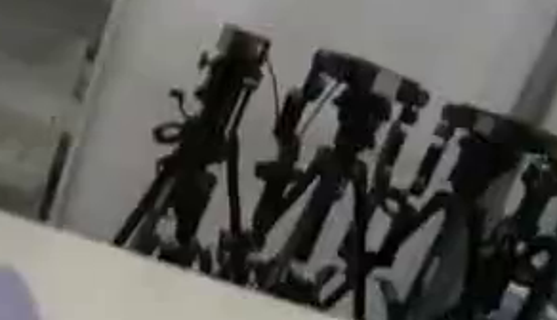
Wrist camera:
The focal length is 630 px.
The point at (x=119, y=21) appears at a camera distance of 141.4 cm.
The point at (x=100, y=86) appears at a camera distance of 138.2 cm.
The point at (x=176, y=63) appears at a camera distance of 151.0 cm.
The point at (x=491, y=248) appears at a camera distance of 123.5 cm.
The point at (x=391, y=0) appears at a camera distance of 167.3 cm.
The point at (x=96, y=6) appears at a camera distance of 131.6 cm.
